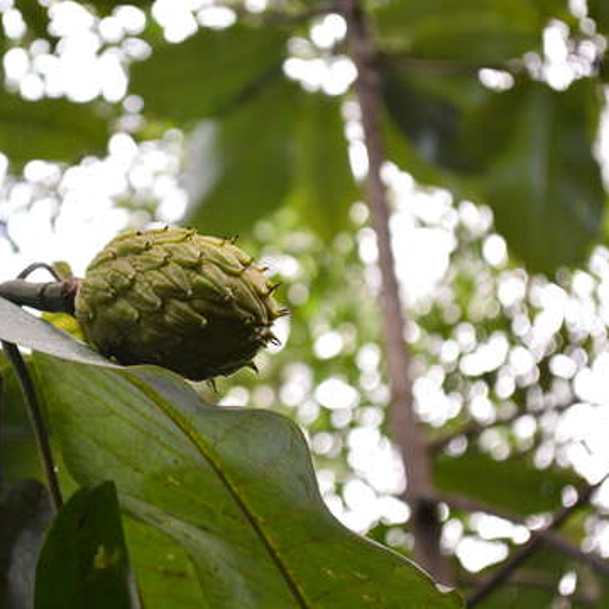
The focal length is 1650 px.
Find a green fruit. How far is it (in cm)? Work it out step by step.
Pixel: (176, 303)
Edges: (80, 288), (285, 313)
Apparent size = √((285 − 80)² + (313 − 288)²) = 207 px
Actual size ≈ 8.3 cm
Depth = focal length × actual size ÷ apparent size = 1650 × 8.3 ÷ 207 = 66.2 cm
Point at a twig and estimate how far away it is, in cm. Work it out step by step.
Pixel: (36, 420)
Edges: (12, 344), (60, 508)
Apparent size = √((60 − 12)² + (508 − 344)²) = 171 px
Actual size ≈ 6.9 cm
Depth = focal length × actual size ÷ apparent size = 1650 × 6.9 ÷ 171 = 66.6 cm
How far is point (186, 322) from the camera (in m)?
0.66
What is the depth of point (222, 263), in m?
0.68
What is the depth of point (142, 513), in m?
0.68
